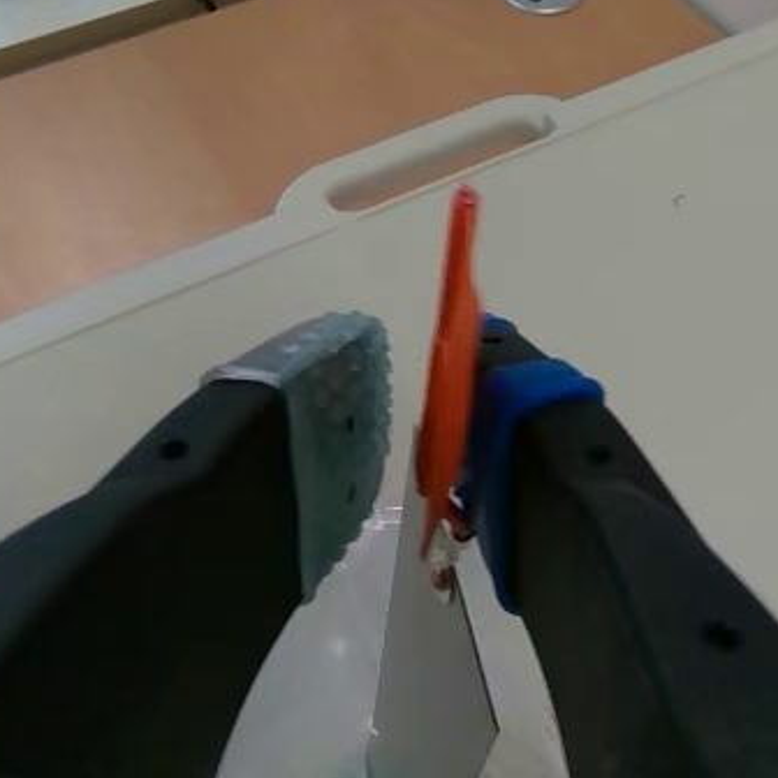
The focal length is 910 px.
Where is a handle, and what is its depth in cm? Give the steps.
Position in the image: (431, 153)
Endpoints: (276, 212), (560, 105)
Span in the image = √((560 - 276)² + (212 - 105)²) = 303 px
True span ≈ 13.3 cm
Depth = focal length × true span / span in the image = 910 × 13.3 / 303 = 39.9 cm
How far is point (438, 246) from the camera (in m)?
0.35
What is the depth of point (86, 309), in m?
0.33
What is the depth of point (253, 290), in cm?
33.4
